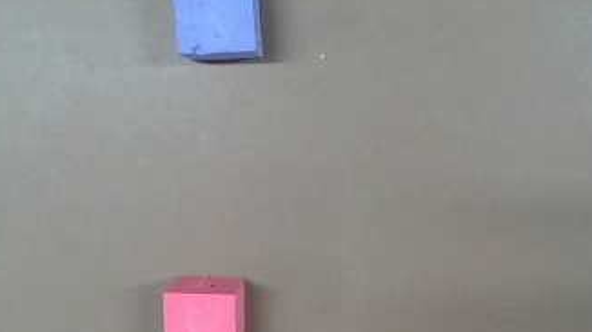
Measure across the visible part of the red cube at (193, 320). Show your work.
Physical span ≈ 6.9 cm
Endpoints: (162, 320), (246, 320)
Span in the image = 246 - 162 = 84 px
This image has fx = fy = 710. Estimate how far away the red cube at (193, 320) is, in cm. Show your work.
Depth = focal length * physical span / span in the image = 710 * 6.9 / 84 = 58.3 cm
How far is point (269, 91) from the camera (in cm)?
60.6
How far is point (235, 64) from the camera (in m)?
0.60
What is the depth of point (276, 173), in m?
0.62
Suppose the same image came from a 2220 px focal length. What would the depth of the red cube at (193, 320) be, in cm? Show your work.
Depth = focal length * physical span / span in the image = 2220 * 6.9 / 84 = 182.4 cm
